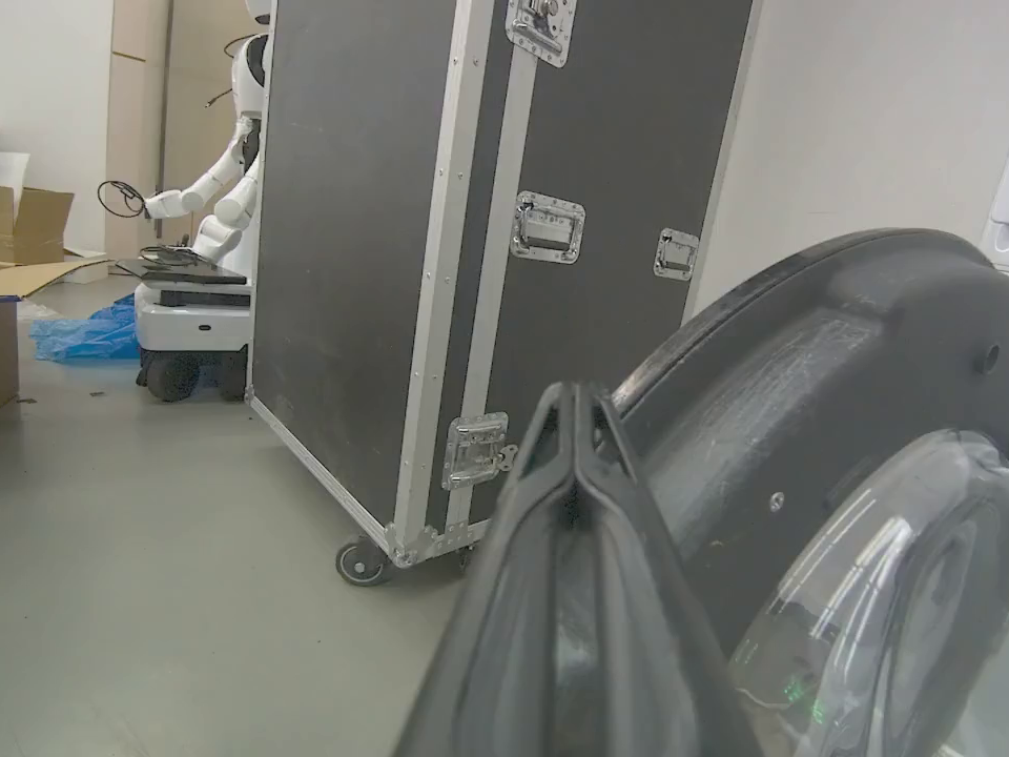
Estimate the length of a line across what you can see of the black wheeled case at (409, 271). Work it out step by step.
True size ≈ 98.4 cm
Edge pixels: (259, 262), (689, 289)
Size in pixels = sqrt((689 - 259)^2 + (289 - 262)^2) = 431 px
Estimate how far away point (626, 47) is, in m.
0.82
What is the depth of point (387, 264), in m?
0.81
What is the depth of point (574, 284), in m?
0.91
